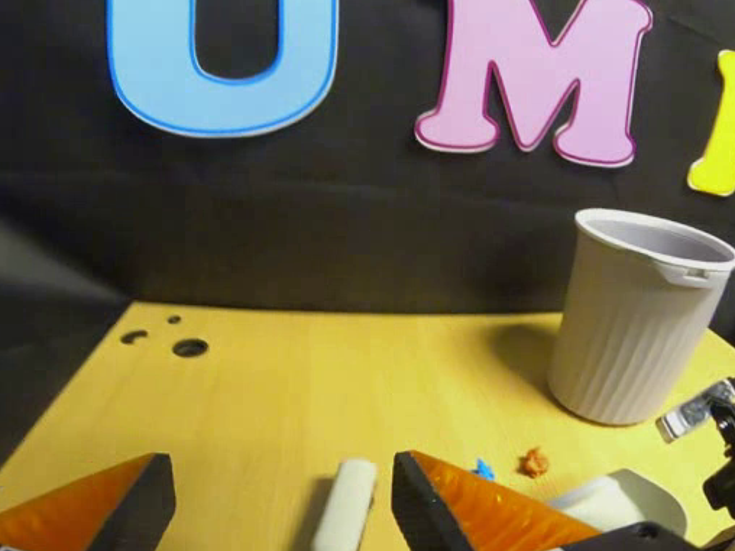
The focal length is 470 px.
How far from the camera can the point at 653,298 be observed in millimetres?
410

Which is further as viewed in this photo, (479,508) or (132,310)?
(132,310)

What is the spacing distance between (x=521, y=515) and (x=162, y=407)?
1.550 feet

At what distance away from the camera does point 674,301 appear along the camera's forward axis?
0.397 meters

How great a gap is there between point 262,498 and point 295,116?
18.34 inches

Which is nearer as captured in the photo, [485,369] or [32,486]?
[32,486]

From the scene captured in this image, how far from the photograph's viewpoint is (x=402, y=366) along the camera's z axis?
0.612 metres

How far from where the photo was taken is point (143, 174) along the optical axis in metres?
0.525

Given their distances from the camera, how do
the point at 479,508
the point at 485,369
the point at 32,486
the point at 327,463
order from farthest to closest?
the point at 485,369, the point at 327,463, the point at 32,486, the point at 479,508

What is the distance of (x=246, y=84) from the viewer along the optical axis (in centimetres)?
47.4

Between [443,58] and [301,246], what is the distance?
0.339 meters

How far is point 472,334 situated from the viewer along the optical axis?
707 mm

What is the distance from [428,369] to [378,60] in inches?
17.75

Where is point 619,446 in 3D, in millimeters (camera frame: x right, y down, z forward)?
(311, 229, 462)

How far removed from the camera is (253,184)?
562 mm

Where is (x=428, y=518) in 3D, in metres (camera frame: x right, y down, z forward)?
(0.019, 0.072, 0.106)

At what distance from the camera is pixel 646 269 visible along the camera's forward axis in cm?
40.6

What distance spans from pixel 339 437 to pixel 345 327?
0.810 feet

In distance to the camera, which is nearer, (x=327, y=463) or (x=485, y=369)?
(x=327, y=463)

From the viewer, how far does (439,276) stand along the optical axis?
2.275ft

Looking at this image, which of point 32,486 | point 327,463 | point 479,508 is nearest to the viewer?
point 479,508

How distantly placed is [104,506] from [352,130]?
527 mm

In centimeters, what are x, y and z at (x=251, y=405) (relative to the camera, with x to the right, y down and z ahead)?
(-13.0, 17.3, 50.5)
